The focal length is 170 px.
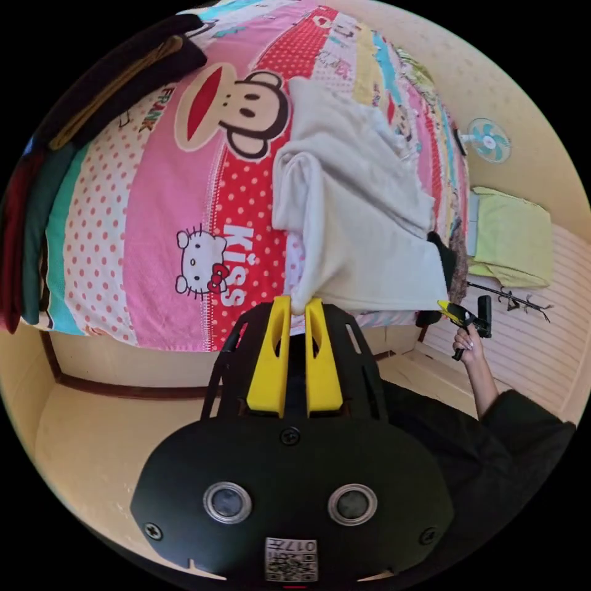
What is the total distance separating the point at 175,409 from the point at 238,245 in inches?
32.89

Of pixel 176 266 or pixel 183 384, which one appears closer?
pixel 176 266

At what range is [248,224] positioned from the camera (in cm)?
17.4

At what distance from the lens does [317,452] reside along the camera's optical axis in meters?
0.041

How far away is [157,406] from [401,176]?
115.5 centimetres

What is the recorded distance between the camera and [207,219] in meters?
0.154

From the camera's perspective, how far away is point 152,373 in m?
0.610

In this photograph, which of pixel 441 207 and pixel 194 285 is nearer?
pixel 194 285

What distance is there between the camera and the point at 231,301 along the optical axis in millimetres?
191

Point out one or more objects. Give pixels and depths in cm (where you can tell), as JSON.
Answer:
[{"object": "white long sleeve", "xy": [364, 221]}, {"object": "bed sheet", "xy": [166, 203], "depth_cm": 12.9}, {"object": "fan", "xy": [489, 140]}, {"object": "yellow-green cloth", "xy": [514, 237]}]

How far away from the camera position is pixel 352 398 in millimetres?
62

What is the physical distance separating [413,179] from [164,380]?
3.920ft

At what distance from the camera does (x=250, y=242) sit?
181 millimetres

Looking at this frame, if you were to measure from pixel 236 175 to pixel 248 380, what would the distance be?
0.198 m

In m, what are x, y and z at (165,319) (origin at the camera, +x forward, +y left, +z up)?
(0.163, 0.149, -0.020)

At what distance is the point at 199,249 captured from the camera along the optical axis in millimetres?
159

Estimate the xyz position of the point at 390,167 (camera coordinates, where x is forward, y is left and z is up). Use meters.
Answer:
(0.238, -0.174, 0.250)

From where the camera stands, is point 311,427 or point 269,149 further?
point 269,149
